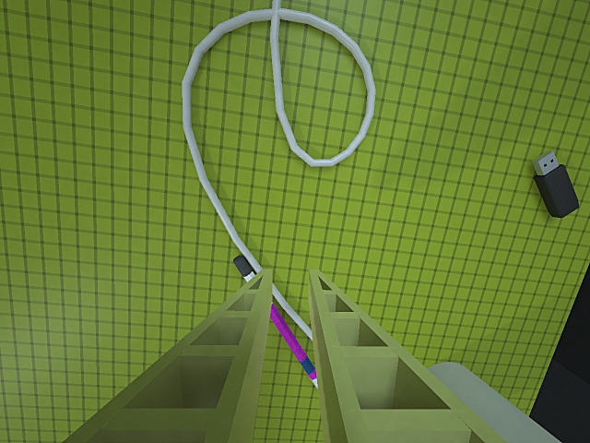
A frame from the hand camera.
Is the distance from the camera to the plug at pixel [555, 185] greater than the distance to the surface at [140, 23]? Write 1 for yes and 0 for no. -> 1
I want to know how far the pencil at pixel [280, 324] is from the camera. (in centimeters) Digits only. -> 17.4
How far away from the viewer does the cup at pixel [490, 405] sit, in centimeters? Digits only. -> 15.5
The surface at [135, 197] is how far from the camera, in centimeters? Digits only. -> 15.6
